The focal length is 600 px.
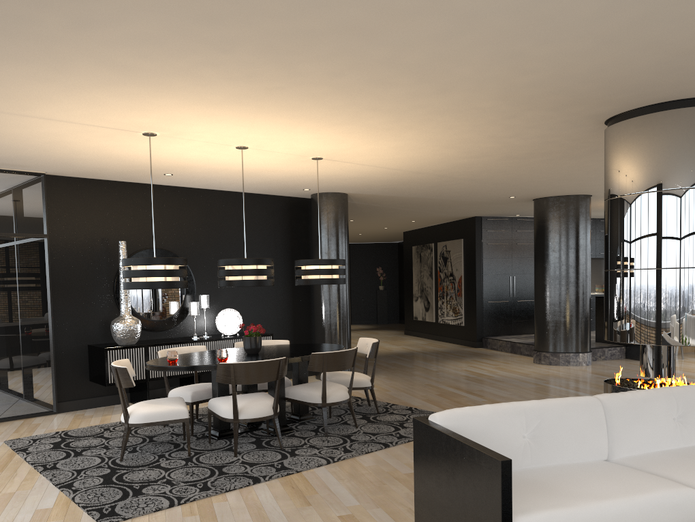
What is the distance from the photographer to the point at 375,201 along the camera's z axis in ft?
32.6

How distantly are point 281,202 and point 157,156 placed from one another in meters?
3.01

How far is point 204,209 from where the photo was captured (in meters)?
8.20

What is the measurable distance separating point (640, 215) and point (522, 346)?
22.2ft

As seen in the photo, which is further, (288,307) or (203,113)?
(288,307)

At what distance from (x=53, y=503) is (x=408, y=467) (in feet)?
8.28

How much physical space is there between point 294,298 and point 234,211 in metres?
1.59

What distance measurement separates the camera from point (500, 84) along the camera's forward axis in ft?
13.7

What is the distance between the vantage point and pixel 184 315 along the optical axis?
25.9ft

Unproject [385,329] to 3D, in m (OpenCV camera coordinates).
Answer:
(1.16, 2.05, 17.97)

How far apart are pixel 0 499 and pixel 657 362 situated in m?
5.01

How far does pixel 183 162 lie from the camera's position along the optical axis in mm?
6487

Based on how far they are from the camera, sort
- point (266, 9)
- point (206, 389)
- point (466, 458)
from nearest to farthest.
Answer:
point (466, 458) → point (266, 9) → point (206, 389)

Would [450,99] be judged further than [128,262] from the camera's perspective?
No

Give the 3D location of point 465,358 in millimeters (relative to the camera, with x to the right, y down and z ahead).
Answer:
(2142, 1774, 10844)

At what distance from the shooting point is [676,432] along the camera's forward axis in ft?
10.6

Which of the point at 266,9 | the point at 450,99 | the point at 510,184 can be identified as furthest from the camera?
the point at 510,184

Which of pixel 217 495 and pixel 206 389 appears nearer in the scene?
pixel 217 495

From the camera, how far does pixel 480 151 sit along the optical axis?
6260 millimetres

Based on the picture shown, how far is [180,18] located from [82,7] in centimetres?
44

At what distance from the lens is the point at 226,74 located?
3854 millimetres

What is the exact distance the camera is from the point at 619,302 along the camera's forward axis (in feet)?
16.1

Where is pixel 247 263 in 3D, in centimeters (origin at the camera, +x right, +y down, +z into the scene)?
(-91, 2, 553)
